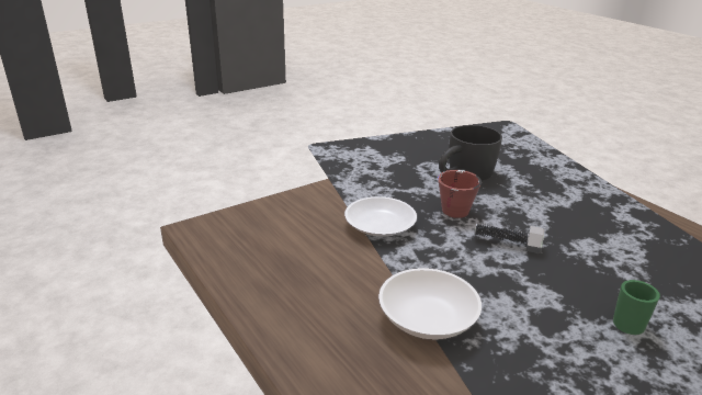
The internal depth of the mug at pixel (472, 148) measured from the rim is 5.2 cm.
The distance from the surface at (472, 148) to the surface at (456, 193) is 11.1 cm.
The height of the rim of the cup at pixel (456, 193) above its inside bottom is 4.2 cm.
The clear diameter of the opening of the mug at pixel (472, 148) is 6.7 cm.
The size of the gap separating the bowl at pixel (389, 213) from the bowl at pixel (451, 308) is 7.9 cm.
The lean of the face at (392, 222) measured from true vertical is 90°.
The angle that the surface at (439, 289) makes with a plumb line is 47°.
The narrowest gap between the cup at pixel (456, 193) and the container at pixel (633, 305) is 20.1 cm.
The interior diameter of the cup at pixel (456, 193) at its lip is 4.7 cm.
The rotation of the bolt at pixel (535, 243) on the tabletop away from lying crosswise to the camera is 18°.
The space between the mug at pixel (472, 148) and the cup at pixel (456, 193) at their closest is 3.7 cm.
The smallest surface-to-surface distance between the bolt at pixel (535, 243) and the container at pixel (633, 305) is 10.6 cm.
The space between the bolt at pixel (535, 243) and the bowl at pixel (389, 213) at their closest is 6.8 cm.
